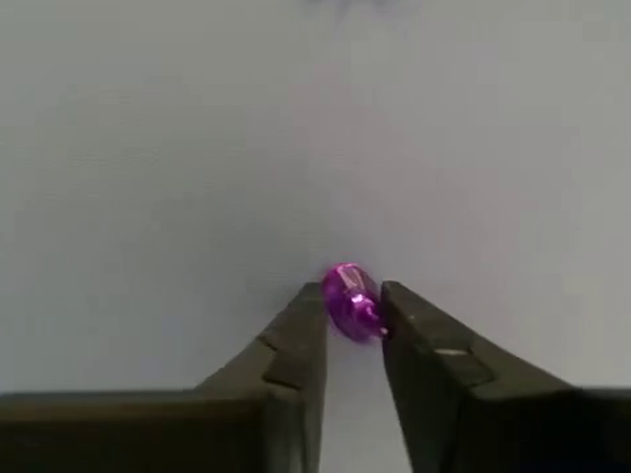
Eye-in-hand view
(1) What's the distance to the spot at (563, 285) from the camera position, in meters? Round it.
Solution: Roughly 0.12 meters.
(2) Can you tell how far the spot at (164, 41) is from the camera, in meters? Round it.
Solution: Estimated at 0.09 meters.
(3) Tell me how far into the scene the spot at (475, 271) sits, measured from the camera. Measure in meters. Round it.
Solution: It's about 0.12 meters away.
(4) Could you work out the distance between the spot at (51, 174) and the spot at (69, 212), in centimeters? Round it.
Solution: That's roughly 1 centimeter.
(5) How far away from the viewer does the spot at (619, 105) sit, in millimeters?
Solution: About 119 millimeters.
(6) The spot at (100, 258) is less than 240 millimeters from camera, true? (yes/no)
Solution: yes
